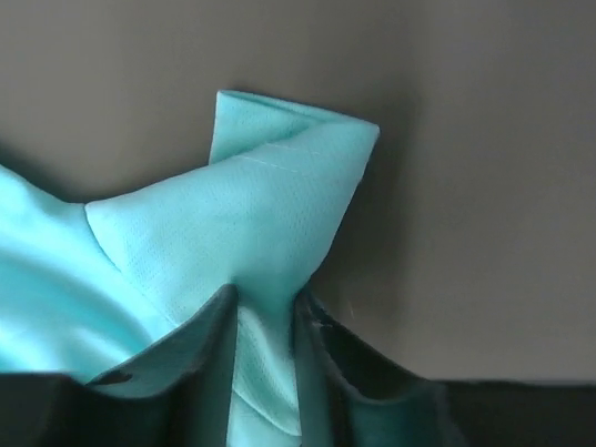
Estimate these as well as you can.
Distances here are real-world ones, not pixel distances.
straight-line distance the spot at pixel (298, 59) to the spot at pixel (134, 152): 2.8 inches
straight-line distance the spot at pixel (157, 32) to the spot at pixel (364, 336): 5.0 inches
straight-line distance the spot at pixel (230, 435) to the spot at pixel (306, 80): 5.2 inches
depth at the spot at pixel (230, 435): 6.4 inches
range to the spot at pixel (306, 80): 5.4 inches
